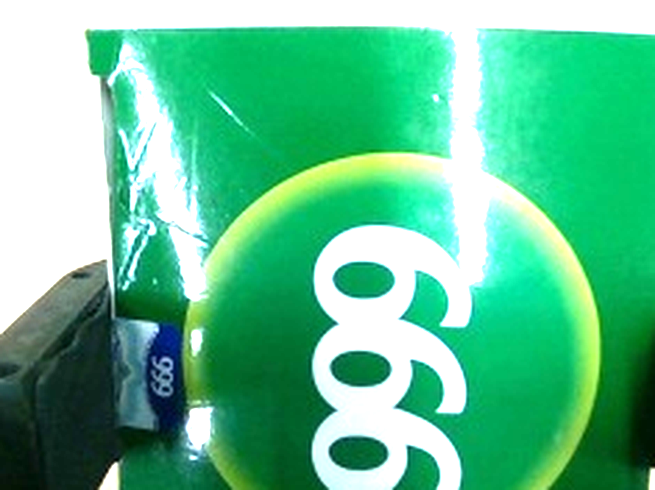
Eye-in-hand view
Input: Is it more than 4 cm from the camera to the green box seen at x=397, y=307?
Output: Yes.
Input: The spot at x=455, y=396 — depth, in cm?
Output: 8.0 cm.
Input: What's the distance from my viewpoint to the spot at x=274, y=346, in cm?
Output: 7.9 cm.
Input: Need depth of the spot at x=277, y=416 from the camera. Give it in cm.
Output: 8.1 cm.
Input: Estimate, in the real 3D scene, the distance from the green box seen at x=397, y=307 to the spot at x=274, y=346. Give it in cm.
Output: 1.7 cm.
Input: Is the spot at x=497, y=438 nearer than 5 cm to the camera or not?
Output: No.
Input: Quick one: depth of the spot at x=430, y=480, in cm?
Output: 8.2 cm.
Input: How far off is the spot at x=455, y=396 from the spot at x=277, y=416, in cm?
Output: 2.4 cm.
